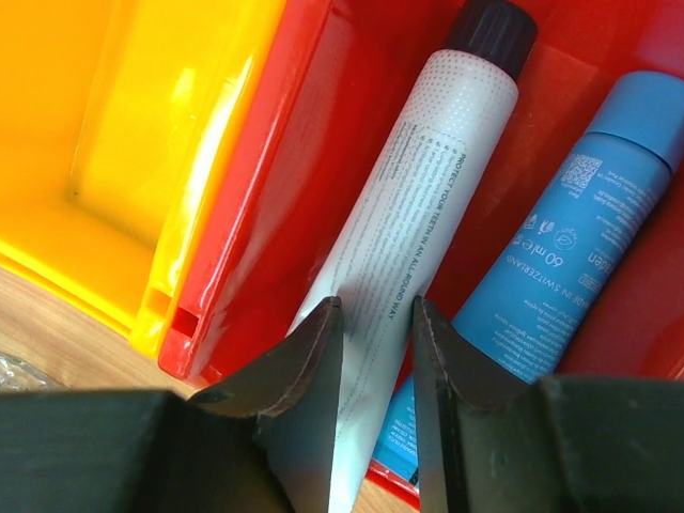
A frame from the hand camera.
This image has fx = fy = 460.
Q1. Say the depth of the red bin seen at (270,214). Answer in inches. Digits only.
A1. 5.0

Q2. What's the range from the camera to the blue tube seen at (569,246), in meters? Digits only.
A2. 0.125

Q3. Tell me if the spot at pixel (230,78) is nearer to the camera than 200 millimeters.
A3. yes

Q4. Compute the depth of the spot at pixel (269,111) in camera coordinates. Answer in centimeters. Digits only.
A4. 10.8

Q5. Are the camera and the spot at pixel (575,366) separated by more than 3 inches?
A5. yes

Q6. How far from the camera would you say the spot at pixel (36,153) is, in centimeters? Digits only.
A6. 20.0

